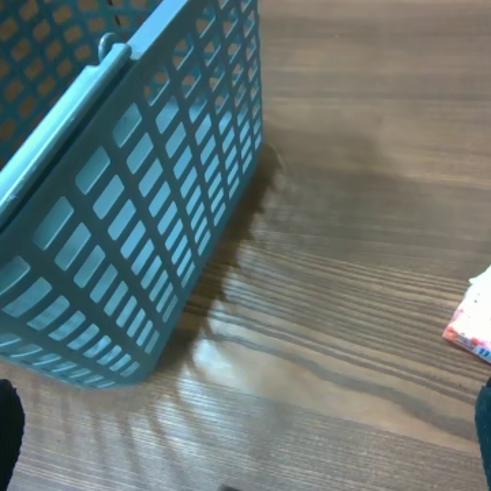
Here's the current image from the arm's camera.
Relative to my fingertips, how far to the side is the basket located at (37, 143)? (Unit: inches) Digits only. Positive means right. -3.5
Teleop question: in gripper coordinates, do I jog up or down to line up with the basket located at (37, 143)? up
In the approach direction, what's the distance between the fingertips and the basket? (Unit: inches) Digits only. 4.4
